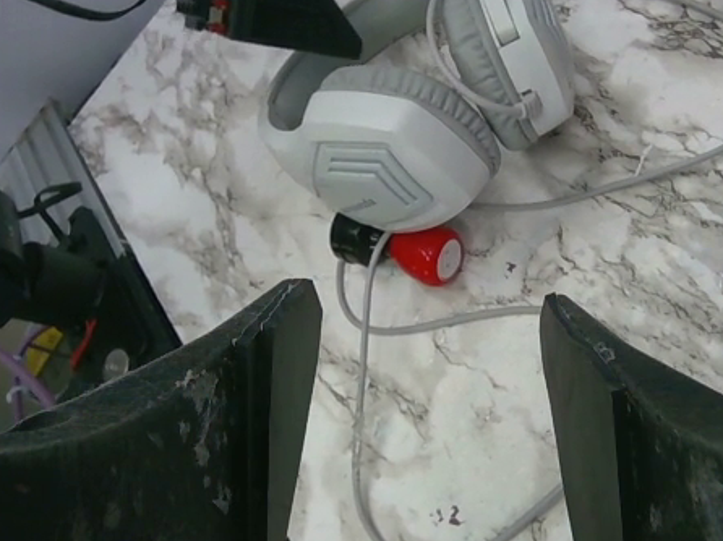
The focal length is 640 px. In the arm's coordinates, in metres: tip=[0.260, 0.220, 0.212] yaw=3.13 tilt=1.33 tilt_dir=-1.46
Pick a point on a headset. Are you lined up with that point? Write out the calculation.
Headset: pixel (397, 148)
Spot straight below the gripper: (626, 413)
Offset right in the image ≈ -0.065 m
Offset up in the image ≈ 0.112 m
Image right, in the arm's axes = (cos(yaw), sin(yaw)) = (cos(3.13), sin(3.13)) = (-1.000, 0.012)
Image up, in the arm's axes = (-sin(yaw), cos(yaw)) = (-0.012, -1.000)
Move = offset right * image right + offset up * image up = -0.065 * (-1.000, 0.012) + 0.112 * (-0.012, -1.000) = (0.064, -0.113) m
New position = tip + move = (0.260, 0.220) + (0.064, -0.113) = (0.324, 0.107) m
Length of the move = sqrt(0.064^2 + (-0.113)^2) = 0.130 m
Lined up (within 0.02 m)? 0.130 >= 0.02, so no
